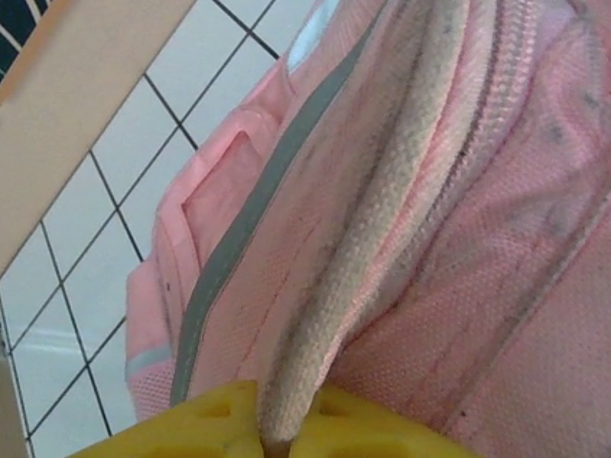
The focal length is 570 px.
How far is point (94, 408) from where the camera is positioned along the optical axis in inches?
18.11

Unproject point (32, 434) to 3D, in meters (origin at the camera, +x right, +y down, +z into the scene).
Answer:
(-0.247, 0.186, 0.503)

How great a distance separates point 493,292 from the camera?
0.096 meters

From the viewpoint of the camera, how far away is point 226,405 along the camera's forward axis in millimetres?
82

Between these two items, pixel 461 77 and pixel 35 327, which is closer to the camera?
pixel 461 77

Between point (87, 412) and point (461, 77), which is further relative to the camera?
point (87, 412)

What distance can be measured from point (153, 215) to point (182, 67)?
142 mm

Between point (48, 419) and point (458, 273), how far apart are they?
499mm

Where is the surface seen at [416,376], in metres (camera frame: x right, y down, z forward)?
(0.018, 0.023, 0.094)

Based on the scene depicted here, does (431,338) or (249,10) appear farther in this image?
(249,10)

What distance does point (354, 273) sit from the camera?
0.254ft

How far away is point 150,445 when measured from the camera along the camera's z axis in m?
0.071

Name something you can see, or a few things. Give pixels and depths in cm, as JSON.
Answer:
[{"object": "bag strap", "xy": [371, 214], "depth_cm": 7.9}]

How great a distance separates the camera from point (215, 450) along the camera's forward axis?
0.071m

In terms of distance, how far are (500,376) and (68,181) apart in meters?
0.570

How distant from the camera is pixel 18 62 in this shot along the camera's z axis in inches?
18.91

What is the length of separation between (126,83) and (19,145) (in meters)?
0.121

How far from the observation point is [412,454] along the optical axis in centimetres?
7.1
